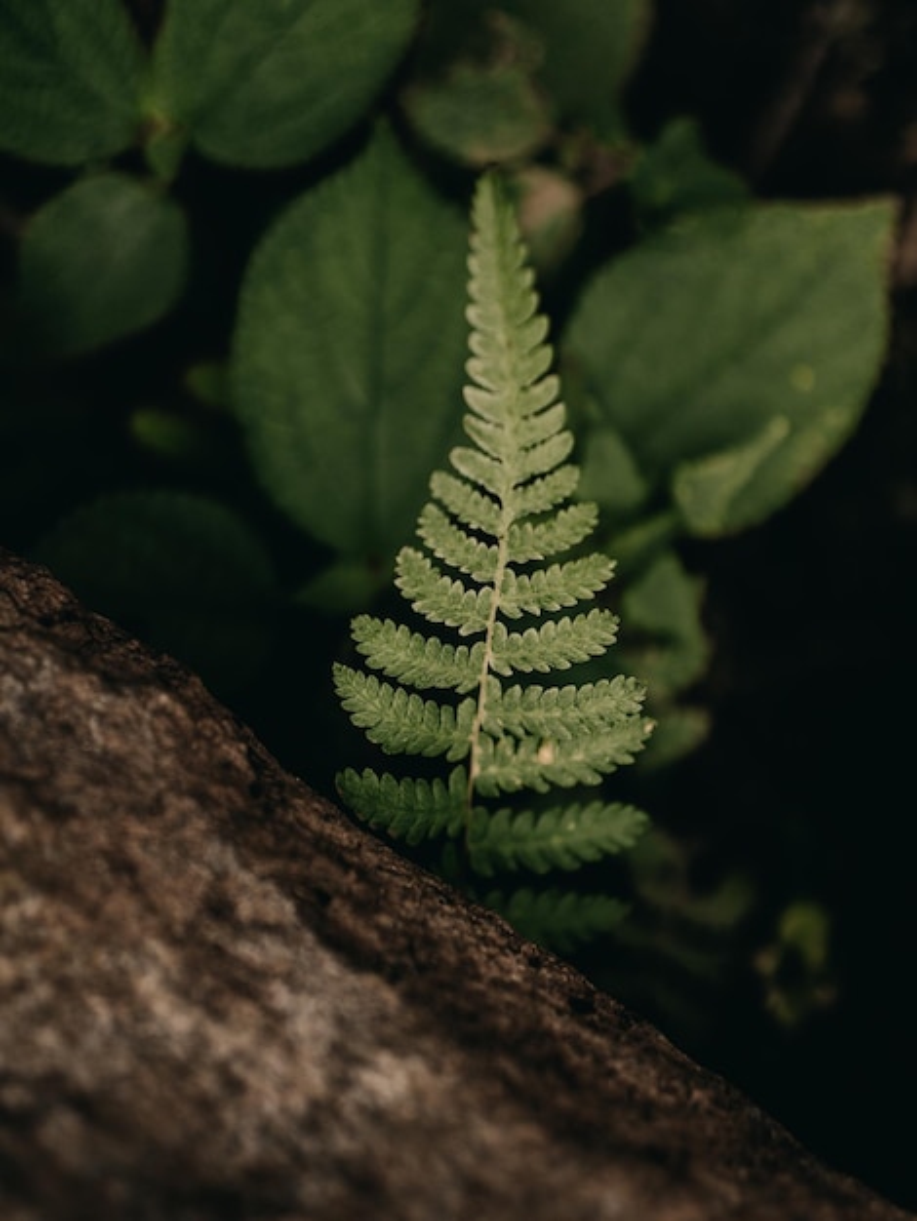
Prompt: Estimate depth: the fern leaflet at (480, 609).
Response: 12.8 in

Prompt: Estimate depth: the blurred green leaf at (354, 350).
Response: 15.0 in

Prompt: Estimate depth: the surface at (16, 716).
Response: 11.2 in

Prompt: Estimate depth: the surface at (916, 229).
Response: 18.2 in

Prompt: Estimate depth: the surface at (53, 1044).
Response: 10.1 in

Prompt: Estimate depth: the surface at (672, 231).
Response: 15.9 in

